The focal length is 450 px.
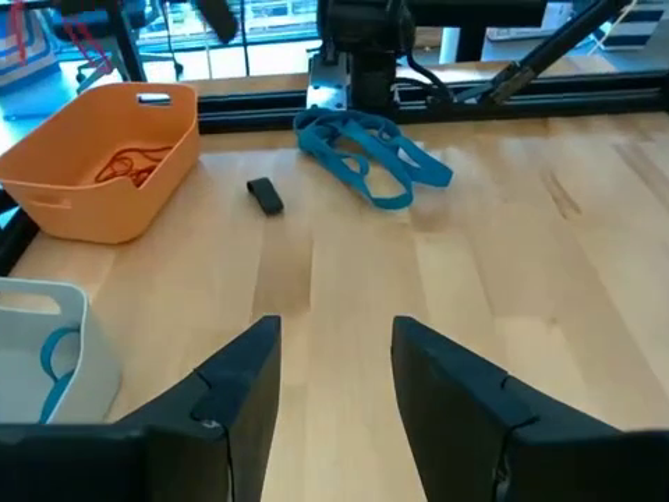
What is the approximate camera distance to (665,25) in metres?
2.45

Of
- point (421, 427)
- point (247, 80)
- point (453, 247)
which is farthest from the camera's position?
point (247, 80)

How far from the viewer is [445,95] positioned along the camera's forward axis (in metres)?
0.56

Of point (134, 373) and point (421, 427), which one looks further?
point (134, 373)

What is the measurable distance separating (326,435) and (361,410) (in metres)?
0.03

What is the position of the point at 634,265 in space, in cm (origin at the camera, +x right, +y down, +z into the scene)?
(24.1, 1.2, 38.0)

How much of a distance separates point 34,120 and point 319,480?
3020 millimetres

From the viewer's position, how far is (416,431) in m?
0.09

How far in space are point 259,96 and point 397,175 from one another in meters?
0.24

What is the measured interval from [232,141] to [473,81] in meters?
0.31

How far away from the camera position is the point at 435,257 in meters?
0.39

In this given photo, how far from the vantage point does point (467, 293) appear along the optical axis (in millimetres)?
364

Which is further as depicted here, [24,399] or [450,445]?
[24,399]

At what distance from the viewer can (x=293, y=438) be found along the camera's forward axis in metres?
0.28

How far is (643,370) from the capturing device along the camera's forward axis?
31.3 centimetres

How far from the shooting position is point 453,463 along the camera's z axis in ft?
0.25

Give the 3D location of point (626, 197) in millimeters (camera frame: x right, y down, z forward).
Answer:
(273, -50, 444)
